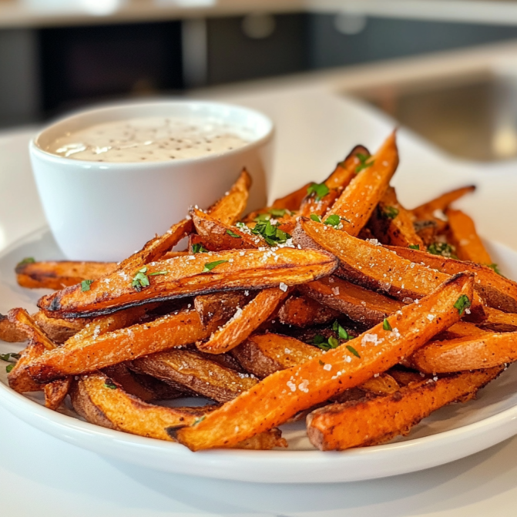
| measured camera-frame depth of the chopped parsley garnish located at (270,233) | 0.31 metres |
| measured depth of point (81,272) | 0.34 metres |
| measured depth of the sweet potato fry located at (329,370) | 0.28 metres |
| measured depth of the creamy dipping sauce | 0.40 metres |
